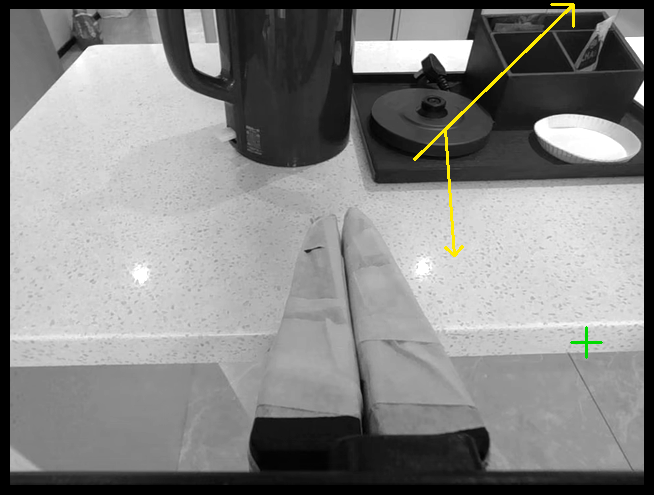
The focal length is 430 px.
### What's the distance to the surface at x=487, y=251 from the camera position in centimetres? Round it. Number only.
38

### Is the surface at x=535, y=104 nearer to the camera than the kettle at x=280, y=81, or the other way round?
kettle at x=280, y=81

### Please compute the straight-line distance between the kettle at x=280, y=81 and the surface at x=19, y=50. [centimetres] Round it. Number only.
171

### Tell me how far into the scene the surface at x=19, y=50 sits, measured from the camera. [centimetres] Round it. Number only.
152

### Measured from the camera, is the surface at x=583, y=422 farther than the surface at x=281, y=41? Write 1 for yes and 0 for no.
1

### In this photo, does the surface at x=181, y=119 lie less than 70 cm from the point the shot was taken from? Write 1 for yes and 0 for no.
1

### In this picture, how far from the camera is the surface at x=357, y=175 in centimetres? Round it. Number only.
45

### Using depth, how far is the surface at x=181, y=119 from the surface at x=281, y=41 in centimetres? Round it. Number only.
23

